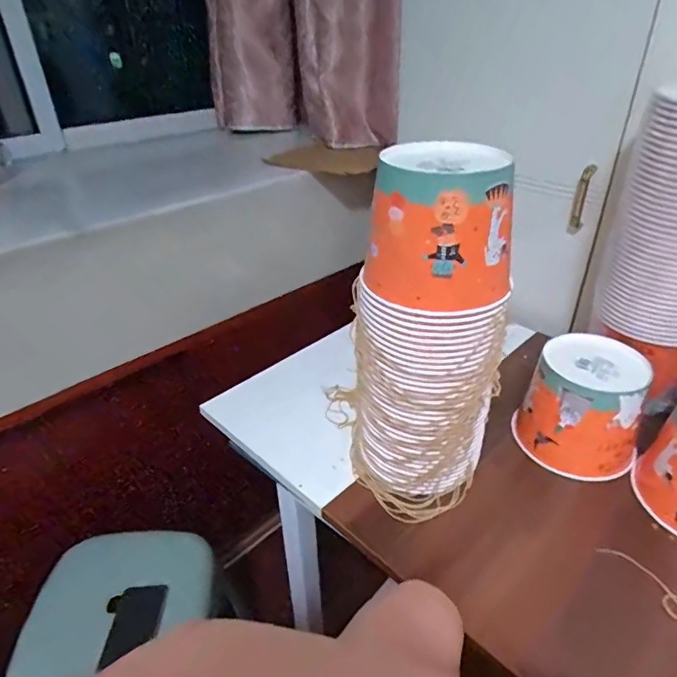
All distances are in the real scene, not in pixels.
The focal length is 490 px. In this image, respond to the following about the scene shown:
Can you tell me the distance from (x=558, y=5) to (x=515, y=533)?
0.98 metres

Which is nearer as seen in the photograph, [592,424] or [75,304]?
[592,424]

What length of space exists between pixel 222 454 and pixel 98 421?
276 mm

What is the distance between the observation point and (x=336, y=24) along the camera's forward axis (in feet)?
4.54

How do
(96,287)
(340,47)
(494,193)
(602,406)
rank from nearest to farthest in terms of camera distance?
(494,193), (602,406), (96,287), (340,47)

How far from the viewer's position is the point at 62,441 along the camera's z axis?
90.5 centimetres

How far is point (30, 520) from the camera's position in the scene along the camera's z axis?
0.90 m

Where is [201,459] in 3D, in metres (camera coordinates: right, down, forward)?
(-0.301, 0.265, 1.080)

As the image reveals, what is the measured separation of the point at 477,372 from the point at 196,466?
0.74 metres

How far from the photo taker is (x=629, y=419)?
0.62 m

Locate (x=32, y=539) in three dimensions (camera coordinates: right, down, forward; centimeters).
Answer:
(-56.5, 37.2, 90.9)

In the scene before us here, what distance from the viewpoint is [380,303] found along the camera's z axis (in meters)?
0.52

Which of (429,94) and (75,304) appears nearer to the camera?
(75,304)

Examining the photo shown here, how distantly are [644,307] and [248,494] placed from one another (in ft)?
2.90

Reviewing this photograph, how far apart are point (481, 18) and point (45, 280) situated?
3.255 feet

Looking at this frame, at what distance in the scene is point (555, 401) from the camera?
63.5 centimetres

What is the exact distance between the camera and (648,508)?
604mm

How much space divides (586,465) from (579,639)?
0.737ft

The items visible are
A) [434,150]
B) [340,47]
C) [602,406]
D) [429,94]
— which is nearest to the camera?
[434,150]

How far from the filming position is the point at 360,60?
138.6cm

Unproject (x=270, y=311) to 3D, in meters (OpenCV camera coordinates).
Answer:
(-0.156, -0.061, 1.124)

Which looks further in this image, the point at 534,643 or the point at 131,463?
the point at 131,463

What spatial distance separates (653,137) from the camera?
60.3cm
